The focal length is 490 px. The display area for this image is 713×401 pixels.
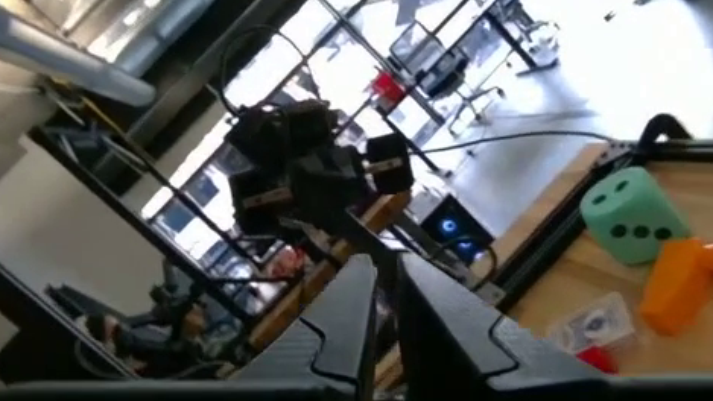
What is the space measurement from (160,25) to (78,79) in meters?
1.141

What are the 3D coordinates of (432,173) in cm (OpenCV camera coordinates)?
(67.3, -23.7, 444.9)

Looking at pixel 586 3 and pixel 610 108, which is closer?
pixel 610 108

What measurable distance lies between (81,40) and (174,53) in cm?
103.4

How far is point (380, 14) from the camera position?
4556 millimetres

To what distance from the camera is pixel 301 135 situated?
499mm

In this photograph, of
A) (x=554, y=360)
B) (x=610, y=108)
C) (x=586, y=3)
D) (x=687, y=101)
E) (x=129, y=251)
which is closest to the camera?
(x=554, y=360)

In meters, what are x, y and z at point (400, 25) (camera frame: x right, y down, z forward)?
(0.403, -1.615, 4.576)

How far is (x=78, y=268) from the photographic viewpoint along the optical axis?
346.8 cm

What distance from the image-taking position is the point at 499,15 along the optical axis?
4.604 m

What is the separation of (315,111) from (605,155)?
51.6 cm

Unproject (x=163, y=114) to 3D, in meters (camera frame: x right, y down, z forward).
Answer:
(-1.738, -0.773, 4.438)

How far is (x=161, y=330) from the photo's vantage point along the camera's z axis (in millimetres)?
2060

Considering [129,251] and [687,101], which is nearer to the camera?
[687,101]

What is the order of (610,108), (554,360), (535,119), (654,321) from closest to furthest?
(554,360) → (654,321) → (610,108) → (535,119)

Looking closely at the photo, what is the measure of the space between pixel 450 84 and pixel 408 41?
0.554 meters

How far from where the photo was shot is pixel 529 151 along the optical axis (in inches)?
138.85

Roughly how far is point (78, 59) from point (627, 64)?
3.670m

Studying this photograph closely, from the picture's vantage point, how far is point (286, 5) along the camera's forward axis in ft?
14.786

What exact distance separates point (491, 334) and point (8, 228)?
13.626ft

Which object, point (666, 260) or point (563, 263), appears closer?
point (666, 260)

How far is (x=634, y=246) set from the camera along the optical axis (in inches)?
22.06

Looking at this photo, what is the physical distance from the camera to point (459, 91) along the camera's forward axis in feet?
15.184
